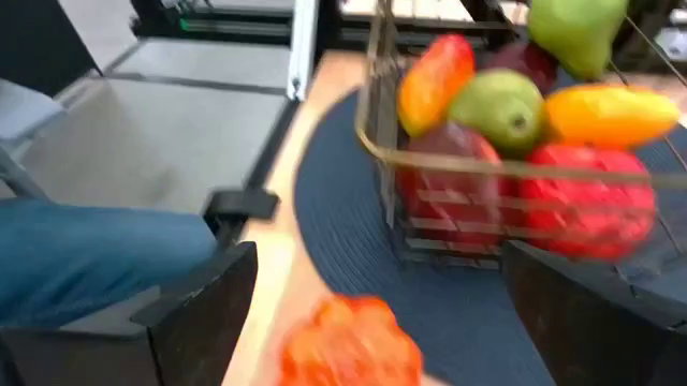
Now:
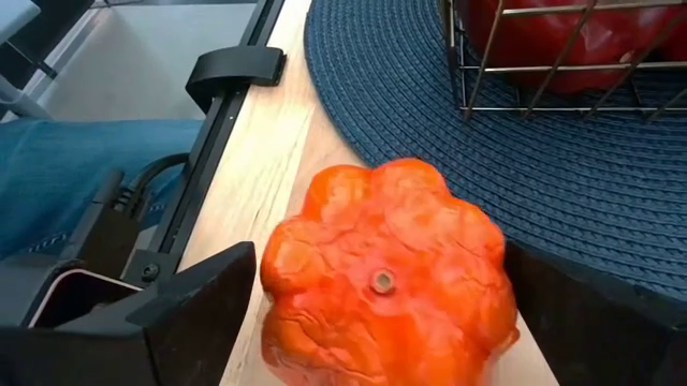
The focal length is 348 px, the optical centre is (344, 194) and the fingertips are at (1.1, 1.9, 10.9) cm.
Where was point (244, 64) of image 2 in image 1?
[248, 204]
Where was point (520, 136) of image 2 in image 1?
[436, 284]
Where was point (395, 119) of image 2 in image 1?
[354, 259]
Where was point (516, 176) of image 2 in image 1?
[434, 314]
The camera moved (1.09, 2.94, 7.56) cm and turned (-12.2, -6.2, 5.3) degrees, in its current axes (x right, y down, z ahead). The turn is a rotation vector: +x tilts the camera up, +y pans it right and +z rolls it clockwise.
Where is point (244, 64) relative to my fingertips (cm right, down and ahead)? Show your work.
Match in image 1: (248, 204)
Lens distortion: small
Corrected for the turn = (248, 204) rotated by (12.2, 6.2, -5.3) degrees = (284, 137)
Shift in y = 137 - 64 = 73 px
Pixels from centre = 137 - 194 = -57 px
Depth = (focal length * move down - pixels from centre * move ahead) / shift = (348 * 2.94 - (-57) * 7.56) / 73 = (1023.12 - (-430.92)) / 73 = 1454.04 / 73 = 19.9 cm
Right of the camera = (x - centre x) * depth / focal length = (244 - 344) * 19.9 / 348 = -5.7 cm
Down from the camera = (y - centre y) * depth / focal length = (64 - 194) * 19.9 / 348 = -7.4 cm
Offset = (right, down, depth) - fingertips = (-5.7, -7.4, 19.9) - (1.1, 1.9, 10.9) = (-6.8, -9.3, 9.0) cm
Is that point where the fingertips would close? no
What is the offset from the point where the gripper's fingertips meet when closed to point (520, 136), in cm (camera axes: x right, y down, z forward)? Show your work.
Match in image 1: (436, 284)
Lens distortion: small
Corrected for the turn = (436, 284) rotated by (12.2, 6.2, -5.3) degrees = (479, 199)
Shift in y = 199 - 136 = 63 px
Pixels from centre = 199 - 194 = 5 px
Depth = (focal length * move down - pixels from centre * move ahead) / shift = (348 * 2.94 - 5 * 7.56) / 63 = (1023.12 - 37.8) / 63 = 985.32 / 63 = 15.6 cm
Right of the camera = (x - centre x) * depth / focal length = (520 - 344) * 15.6 / 348 = 7.9 cm
Down from the camera = (y - centre y) * depth / focal length = (136 - 194) * 15.6 / 348 = -2.6 cm
Offset = (right, down, depth) - fingertips = (7.9, -2.6, 15.6) - (1.1, 1.9, 10.9) = (6.8, -4.5, 4.7) cm
Is that point where the fingertips would close? no
